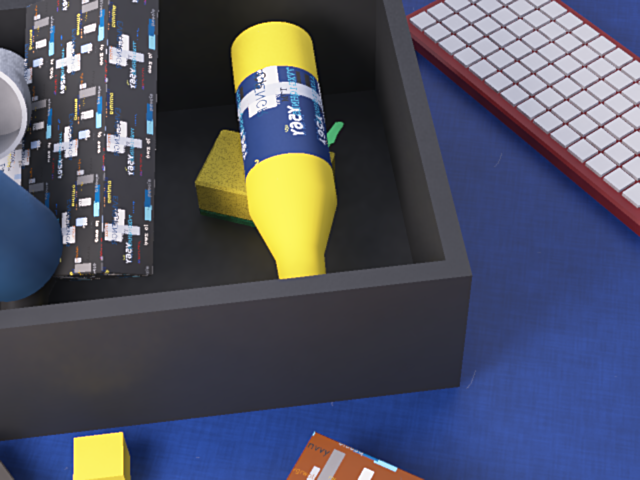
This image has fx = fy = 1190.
The bottle @ <284, 145> is at a depth of 792 millimeters.
The camera sees the spot at pixel <634, 24> at a depth of 1010 millimeters.
The spot at pixel <14, 128> and the box @ <94, 131> differ in depth, and the closer of them is the box @ <94, 131>.
The camera depth at the spot at pixel <623, 289> is 832 millimeters.
